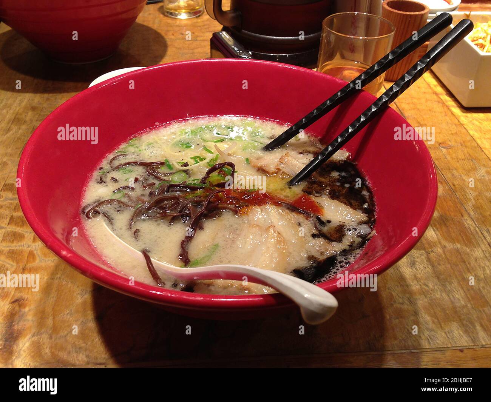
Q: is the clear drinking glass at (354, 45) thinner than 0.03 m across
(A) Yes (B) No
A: (B)
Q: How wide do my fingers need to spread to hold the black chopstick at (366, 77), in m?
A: 0.007 m
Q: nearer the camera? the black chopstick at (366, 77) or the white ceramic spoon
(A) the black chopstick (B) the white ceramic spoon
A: (B)
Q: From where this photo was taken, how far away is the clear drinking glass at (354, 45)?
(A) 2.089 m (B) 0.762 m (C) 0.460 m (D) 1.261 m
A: (C)
